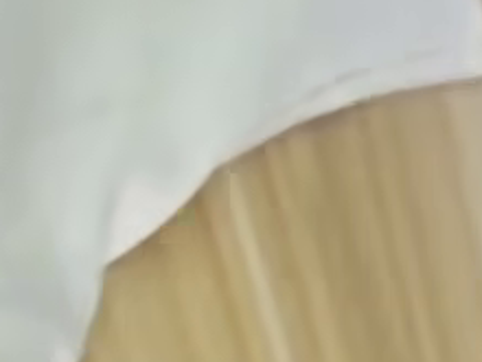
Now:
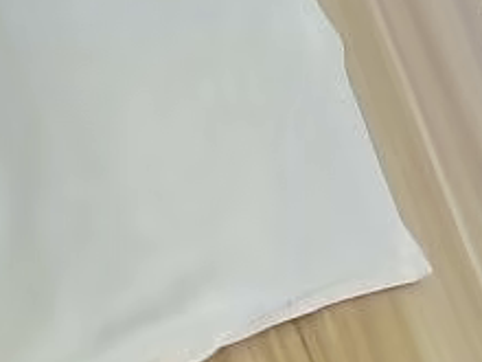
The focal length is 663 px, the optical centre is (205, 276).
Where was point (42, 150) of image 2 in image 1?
out of view
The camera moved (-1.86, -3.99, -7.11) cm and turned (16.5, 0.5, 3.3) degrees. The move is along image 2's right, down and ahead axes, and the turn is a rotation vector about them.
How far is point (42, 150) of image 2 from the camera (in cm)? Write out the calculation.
Same point in image 1: out of view, so can't triangulate
Estimated depth ≈ 22.0 cm
